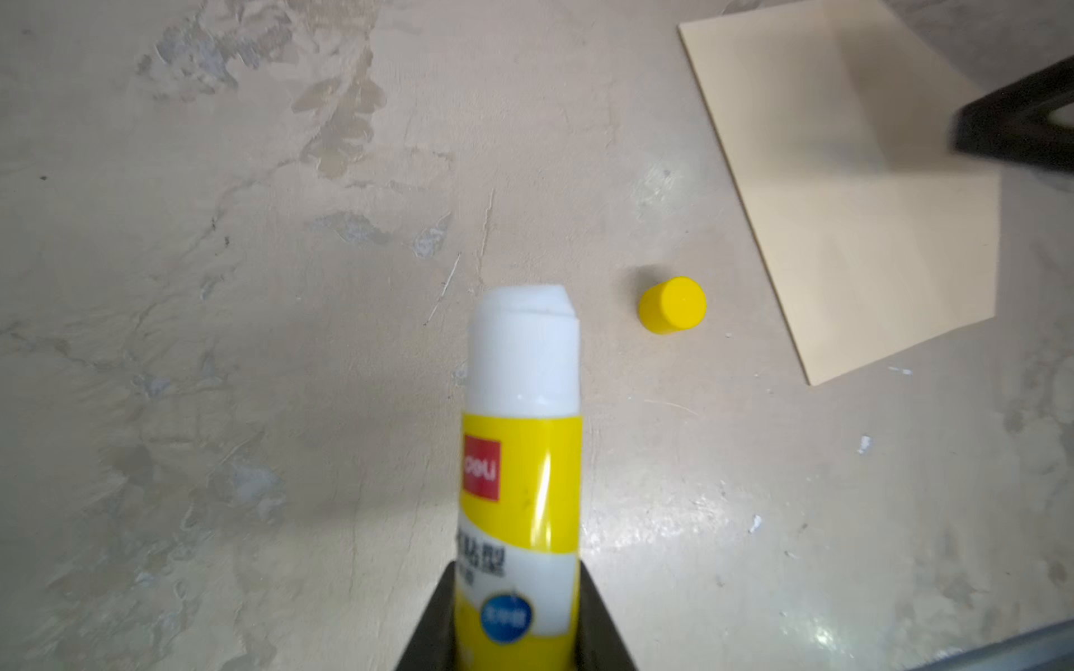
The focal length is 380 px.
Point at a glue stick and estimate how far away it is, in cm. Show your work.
Position in the image: (520, 497)
Edge pixels: (461, 476), (580, 479)
Size in the image = sqrt((580 - 461)**2 + (479 - 476)**2) = 119 px
True size ~ 2.1 cm
Distance = focal length * true size / size in the image = 380 * 2.1 / 119 = 6.7 cm
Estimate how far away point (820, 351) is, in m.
0.217
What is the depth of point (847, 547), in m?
0.203
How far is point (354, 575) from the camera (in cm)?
17.3
